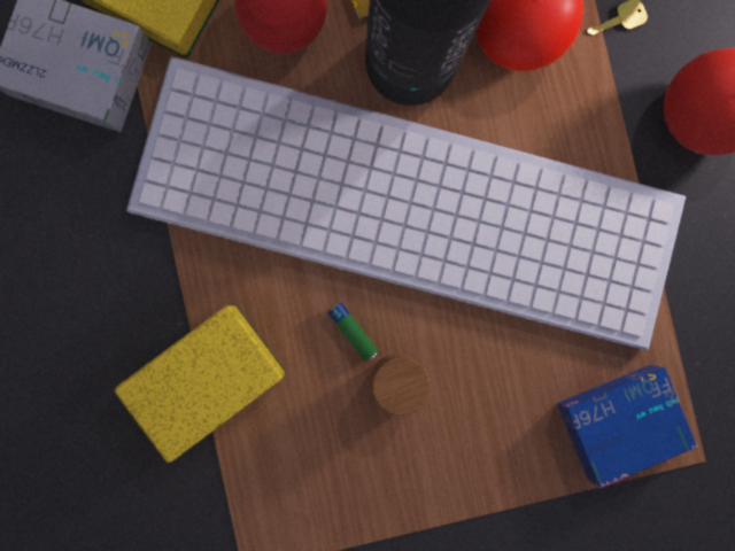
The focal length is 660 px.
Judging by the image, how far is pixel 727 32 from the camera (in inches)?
22.14

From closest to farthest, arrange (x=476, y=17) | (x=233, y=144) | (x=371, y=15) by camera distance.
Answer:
(x=476, y=17) < (x=371, y=15) < (x=233, y=144)

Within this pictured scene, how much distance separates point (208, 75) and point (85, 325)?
22.5cm

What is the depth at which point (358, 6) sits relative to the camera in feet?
1.776

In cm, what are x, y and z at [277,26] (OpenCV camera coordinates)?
(-6.7, -18.5, 49.2)

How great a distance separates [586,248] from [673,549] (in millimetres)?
258

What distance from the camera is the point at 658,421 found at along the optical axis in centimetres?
51.9

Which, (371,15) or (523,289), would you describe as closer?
(371,15)

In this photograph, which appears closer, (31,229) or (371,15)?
(371,15)

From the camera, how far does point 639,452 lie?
51.7cm

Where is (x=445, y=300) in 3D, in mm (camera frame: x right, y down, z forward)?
(64, 20, 544)

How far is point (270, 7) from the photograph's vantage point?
485 millimetres

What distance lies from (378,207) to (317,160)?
0.061m

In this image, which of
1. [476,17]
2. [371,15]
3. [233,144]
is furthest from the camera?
[233,144]

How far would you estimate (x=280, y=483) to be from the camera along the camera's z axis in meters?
0.534

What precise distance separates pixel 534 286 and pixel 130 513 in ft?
1.222

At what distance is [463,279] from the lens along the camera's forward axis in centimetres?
53.1

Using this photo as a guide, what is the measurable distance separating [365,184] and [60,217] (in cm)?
25.0

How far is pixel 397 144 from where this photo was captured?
1.740 ft

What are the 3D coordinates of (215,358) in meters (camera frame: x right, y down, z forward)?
(-0.116, 0.063, 0.503)

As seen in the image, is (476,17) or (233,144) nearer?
(476,17)

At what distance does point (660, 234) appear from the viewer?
1.754 ft

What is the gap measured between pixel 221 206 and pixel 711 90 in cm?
38.1
